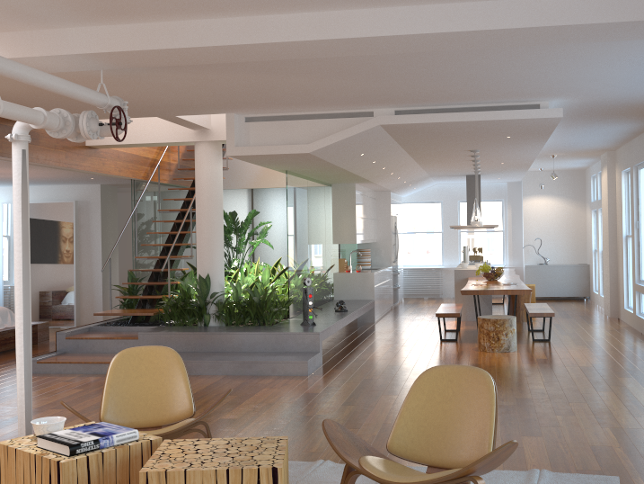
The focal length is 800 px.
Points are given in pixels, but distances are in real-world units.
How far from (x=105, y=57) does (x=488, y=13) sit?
2516mm

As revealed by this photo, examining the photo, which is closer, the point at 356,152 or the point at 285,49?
the point at 285,49

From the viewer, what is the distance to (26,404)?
573 centimetres

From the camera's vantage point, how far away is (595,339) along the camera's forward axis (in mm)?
10244

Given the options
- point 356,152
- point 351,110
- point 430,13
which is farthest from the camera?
point 356,152

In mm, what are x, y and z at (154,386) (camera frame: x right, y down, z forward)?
(-1033, 888, 4969)

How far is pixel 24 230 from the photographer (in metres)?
5.73

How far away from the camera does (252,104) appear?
25.6 feet

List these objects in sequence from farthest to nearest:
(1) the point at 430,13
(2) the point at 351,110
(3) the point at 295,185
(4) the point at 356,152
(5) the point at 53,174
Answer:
(5) the point at 53,174 → (3) the point at 295,185 → (4) the point at 356,152 → (2) the point at 351,110 → (1) the point at 430,13

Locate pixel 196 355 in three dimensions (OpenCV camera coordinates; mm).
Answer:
(-1352, 1224, 8669)

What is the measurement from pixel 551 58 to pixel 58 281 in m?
9.84

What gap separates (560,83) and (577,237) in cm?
1038

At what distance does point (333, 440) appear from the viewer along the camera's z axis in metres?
3.67

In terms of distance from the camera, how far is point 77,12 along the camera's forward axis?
16.1 ft

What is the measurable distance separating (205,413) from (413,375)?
385 centimetres

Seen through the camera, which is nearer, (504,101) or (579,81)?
(579,81)

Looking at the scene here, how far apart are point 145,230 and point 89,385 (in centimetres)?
420

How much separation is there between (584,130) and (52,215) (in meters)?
8.56

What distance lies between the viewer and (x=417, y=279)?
17.9 meters

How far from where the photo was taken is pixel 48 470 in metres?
3.34

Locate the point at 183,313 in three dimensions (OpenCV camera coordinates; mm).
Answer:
(-1662, 859, 9688)

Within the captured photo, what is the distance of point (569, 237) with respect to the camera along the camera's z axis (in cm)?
1665

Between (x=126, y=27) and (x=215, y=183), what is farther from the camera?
(x=215, y=183)
